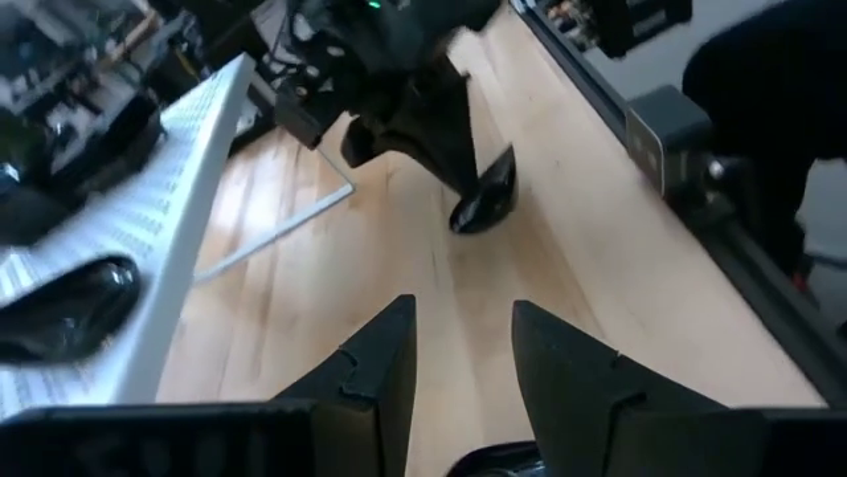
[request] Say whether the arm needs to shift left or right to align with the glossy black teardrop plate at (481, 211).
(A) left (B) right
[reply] (B)
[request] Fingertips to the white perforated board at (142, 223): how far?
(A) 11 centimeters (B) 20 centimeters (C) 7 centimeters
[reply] (B)
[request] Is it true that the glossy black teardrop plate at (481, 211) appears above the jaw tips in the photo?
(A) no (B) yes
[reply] (B)
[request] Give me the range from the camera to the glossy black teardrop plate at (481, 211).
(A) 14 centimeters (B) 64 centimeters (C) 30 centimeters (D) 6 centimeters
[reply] (C)
